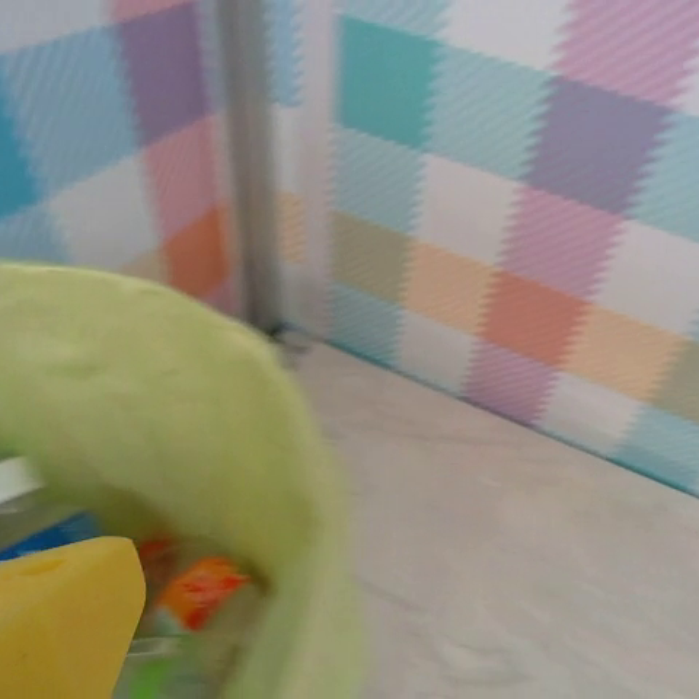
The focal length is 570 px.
If the gripper needs to retreat from the bottle seen at (21, 520), does it go right or left from the camera's viewpoint? Answer: right
Where, left or right, would the bin seen at (105, 377) be in a top-bottom flipped copy of the picture? Answer: left
